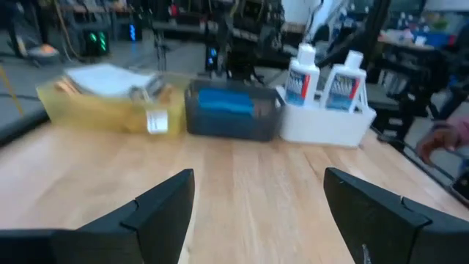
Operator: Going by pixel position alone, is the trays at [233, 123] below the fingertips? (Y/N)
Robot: N.
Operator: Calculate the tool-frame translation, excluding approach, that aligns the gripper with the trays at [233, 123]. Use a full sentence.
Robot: In gripper coordinates, pointing the fingers straight at the trays at [233, 123] calls for a shift of 1.7 centimetres to the left and 8.2 centimetres down.
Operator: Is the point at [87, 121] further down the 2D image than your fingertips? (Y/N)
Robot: N.
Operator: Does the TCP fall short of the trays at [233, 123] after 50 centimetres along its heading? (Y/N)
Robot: N
